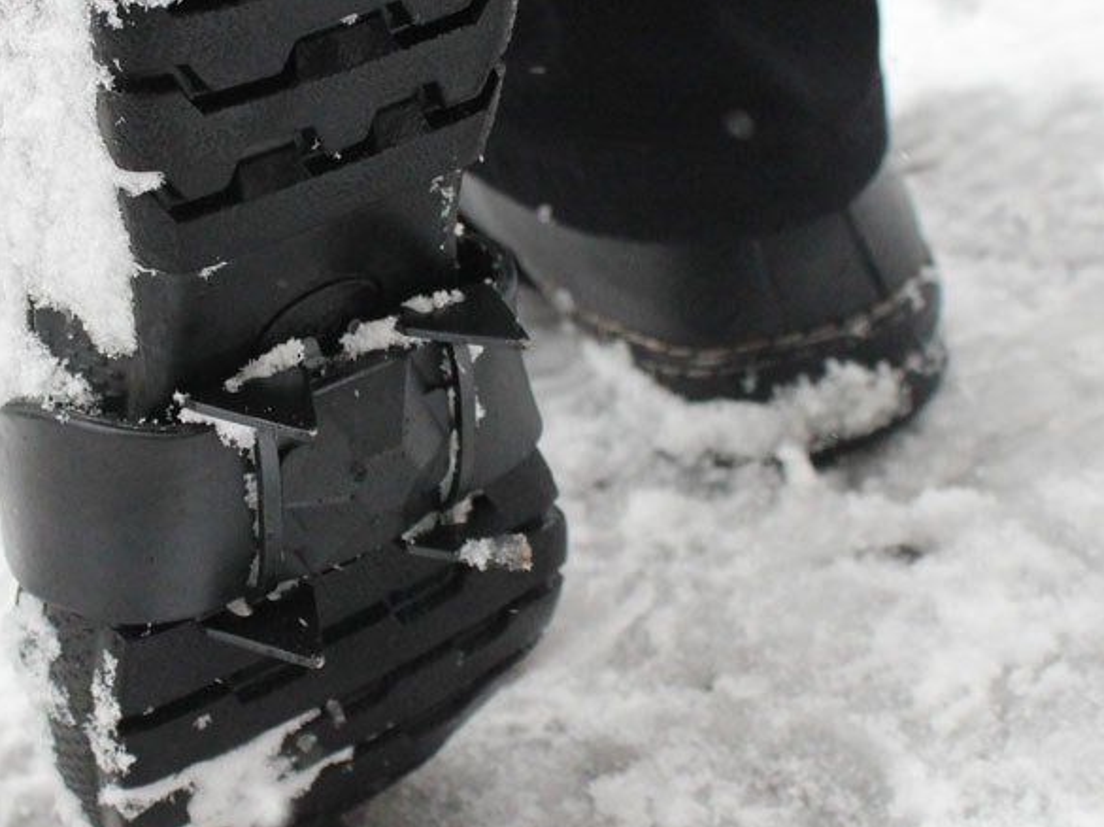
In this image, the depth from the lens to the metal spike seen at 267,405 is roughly 53.2 cm.
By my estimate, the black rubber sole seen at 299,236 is 52.2 cm from the camera.
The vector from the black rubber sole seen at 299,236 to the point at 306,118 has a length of 3.2 cm.
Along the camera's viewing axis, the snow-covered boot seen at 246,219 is 50.8 cm out.
